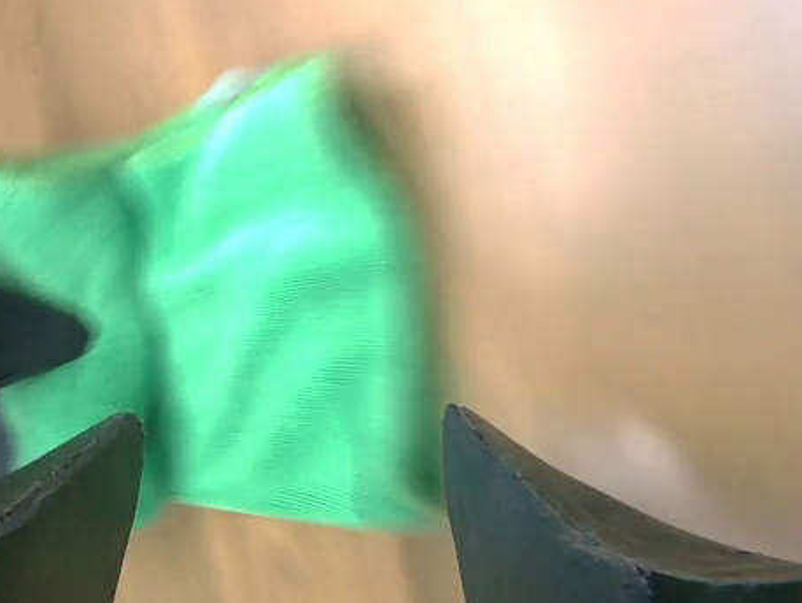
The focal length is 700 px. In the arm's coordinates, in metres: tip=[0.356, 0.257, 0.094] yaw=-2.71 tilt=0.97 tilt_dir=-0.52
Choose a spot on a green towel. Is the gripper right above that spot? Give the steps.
Green towel: at (226, 298)
Spot straight below the gripper: (446, 378)
Offset right in the picture: about -0.079 m
Offset up in the picture: about 0.020 m
Picture right, in the arm's axes = (cos(yaw), sin(yaw)) = (cos(-2.71), sin(-2.71)) = (-0.908, -0.418)
Picture up, in the arm's axes = (-sin(yaw), cos(yaw)) = (0.418, -0.908)
Move = offset right * picture right + offset up * picture up = -0.079 * (-0.908, -0.418) + 0.020 * (0.418, -0.908) = (0.080, 0.015) m
Goal = tip + move = (0.356, 0.257) + (0.080, 0.015) = (0.436, 0.272) m
Length of the move = sqrt(0.080^2 + 0.015^2) = 0.081 m
Lined up (within 0.02 m)? 0.081 >= 0.02, so no
